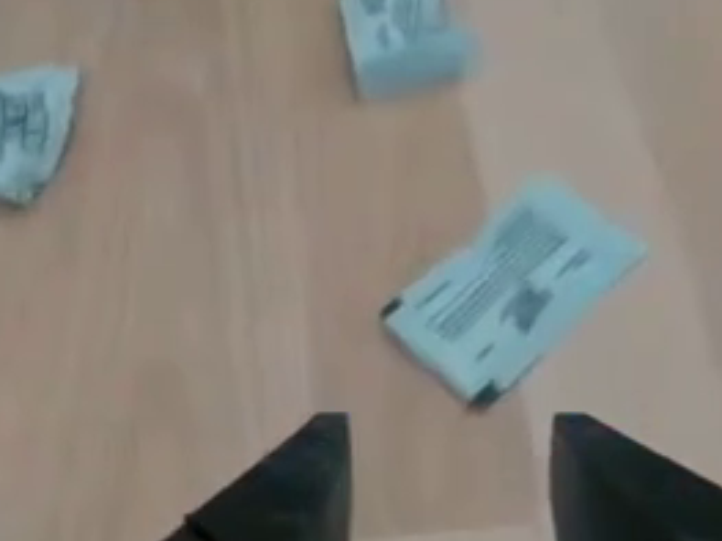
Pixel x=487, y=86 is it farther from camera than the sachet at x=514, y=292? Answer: yes
